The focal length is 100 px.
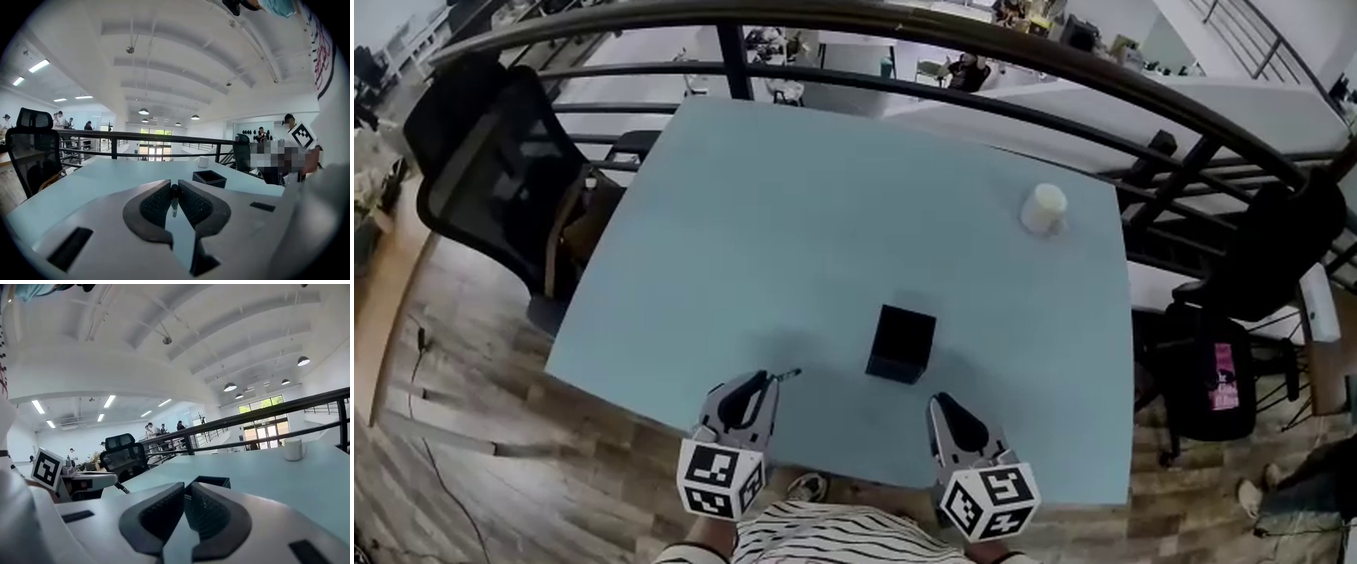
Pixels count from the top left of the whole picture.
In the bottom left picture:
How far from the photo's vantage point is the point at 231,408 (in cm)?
648.0

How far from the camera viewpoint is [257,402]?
5542 mm

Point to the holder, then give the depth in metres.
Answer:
[210, 480], 0.231 metres

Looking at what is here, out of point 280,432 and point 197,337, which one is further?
point 280,432

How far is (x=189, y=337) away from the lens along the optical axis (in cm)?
293.5

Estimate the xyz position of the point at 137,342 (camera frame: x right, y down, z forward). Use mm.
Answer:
(-1103, -2329, 2528)

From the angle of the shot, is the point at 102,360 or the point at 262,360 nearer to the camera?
the point at 102,360

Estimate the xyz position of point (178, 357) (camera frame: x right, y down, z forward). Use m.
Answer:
(0.118, -2.719, 3.871)

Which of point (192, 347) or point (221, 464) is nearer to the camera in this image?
point (221, 464)

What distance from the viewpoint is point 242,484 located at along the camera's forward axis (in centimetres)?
31.7

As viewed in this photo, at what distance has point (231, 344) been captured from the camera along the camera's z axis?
3.340m

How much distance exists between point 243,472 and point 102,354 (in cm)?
358.7

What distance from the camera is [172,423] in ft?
21.359

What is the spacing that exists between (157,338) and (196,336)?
1270 millimetres

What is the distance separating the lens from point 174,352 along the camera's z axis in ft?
11.620

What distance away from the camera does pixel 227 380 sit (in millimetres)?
5752

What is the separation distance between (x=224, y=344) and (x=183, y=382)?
94.08 inches

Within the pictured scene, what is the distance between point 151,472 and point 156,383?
3215 mm
